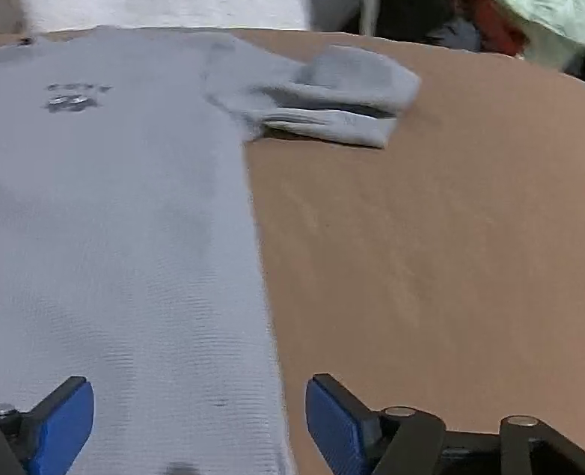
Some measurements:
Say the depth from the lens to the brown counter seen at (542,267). 0.342m
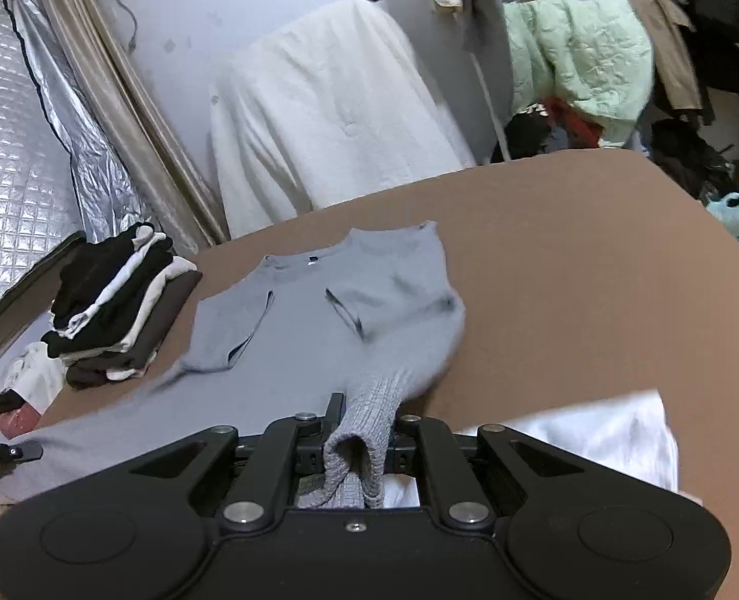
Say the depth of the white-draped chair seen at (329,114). 1.022m
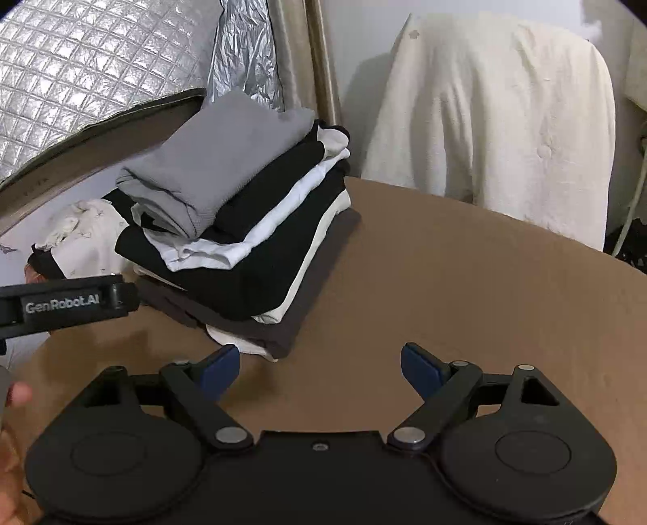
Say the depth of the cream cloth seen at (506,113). 0.593m
